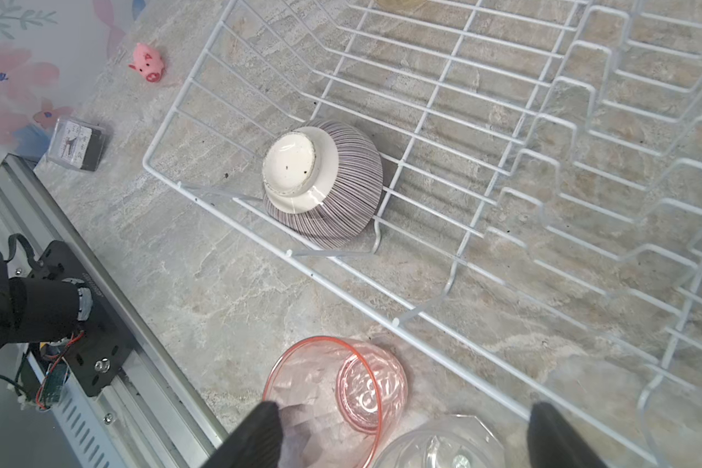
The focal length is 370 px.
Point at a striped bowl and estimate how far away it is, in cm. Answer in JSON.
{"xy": [323, 168], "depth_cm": 28.8}
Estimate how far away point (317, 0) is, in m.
0.430
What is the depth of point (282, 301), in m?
0.356
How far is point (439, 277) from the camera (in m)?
0.315
